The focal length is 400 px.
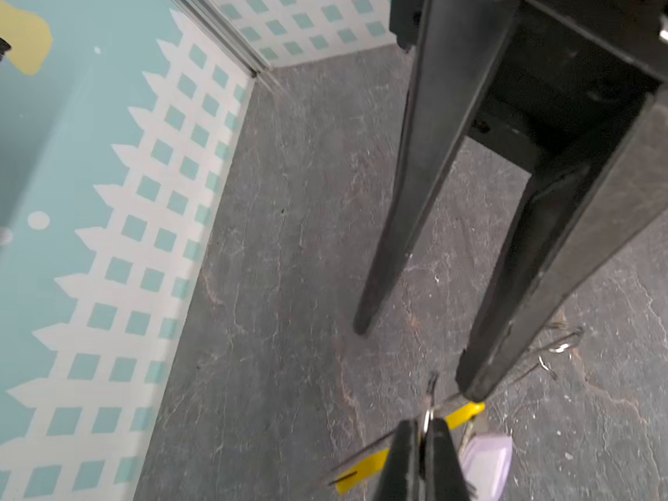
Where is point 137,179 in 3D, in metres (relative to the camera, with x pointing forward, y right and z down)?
(0.660, -0.280, -0.102)

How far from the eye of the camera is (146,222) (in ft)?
2.205

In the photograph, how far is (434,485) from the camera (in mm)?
73

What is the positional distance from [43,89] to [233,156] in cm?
25.4

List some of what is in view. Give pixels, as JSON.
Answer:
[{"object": "thin dark wire keyring", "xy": [388, 439]}]

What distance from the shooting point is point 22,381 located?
56.1 centimetres

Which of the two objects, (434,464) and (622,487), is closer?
(434,464)

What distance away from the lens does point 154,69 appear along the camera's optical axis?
67.6 cm

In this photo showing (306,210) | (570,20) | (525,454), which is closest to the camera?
(570,20)

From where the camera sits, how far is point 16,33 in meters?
0.542

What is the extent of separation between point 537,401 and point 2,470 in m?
0.590

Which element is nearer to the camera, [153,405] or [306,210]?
[306,210]

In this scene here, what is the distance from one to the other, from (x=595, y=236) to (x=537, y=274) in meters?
0.015

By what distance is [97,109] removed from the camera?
614 millimetres

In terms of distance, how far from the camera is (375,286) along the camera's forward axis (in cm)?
9.7

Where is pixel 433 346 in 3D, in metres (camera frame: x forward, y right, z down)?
(0.448, 0.117, 0.102)

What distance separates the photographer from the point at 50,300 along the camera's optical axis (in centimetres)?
57.8

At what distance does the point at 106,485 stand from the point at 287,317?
0.321 metres
